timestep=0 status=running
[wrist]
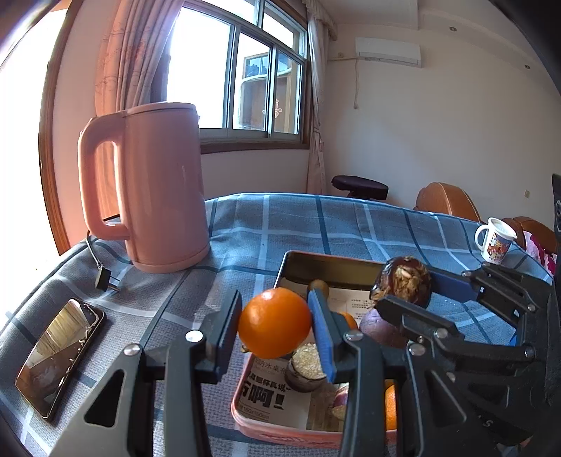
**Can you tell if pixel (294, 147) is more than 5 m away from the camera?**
No

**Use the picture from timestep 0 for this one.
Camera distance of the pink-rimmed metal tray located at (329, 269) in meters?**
0.250 m

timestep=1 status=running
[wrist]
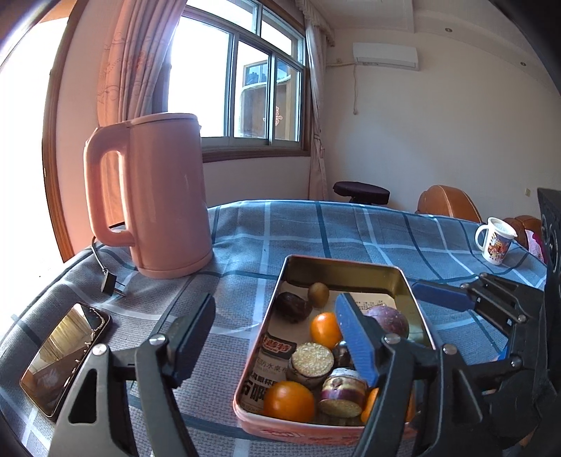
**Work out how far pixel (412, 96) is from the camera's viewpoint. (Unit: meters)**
1.649 m

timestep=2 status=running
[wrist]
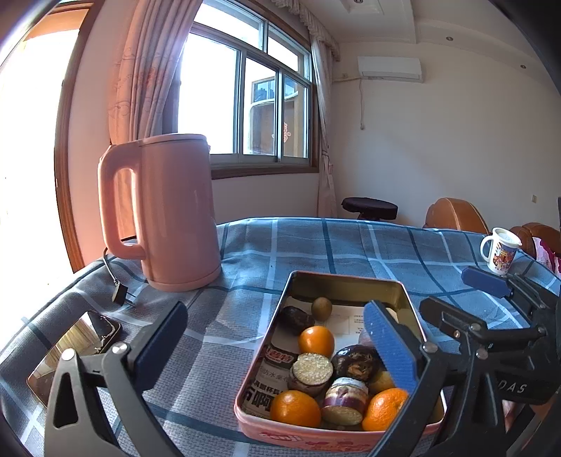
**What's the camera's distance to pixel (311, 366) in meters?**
0.151 m

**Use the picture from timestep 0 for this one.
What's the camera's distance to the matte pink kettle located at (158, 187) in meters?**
0.241 m

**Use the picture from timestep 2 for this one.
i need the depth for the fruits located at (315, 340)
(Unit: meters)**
0.180 m

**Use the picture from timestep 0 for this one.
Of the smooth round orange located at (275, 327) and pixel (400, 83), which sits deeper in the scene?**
Pixel (400, 83)

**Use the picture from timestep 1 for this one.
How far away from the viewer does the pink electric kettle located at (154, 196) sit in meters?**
0.249 m

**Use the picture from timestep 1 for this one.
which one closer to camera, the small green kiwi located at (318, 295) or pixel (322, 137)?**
The small green kiwi located at (318, 295)

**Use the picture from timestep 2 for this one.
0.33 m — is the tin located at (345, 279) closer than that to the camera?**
Yes

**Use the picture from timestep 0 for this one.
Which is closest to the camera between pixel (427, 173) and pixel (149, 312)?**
Pixel (149, 312)

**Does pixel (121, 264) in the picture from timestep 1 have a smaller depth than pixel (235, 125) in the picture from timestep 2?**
Yes

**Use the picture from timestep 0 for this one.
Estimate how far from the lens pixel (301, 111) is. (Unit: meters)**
2.000 m

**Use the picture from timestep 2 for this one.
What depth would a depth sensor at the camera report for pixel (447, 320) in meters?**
0.093 m

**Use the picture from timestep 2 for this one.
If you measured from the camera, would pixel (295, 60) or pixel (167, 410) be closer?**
Pixel (167, 410)

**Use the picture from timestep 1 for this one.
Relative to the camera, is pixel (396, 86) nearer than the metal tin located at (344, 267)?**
No

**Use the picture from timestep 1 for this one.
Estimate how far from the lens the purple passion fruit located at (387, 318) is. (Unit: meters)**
0.161 m

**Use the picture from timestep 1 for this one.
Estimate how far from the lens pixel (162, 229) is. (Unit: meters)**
0.267 m

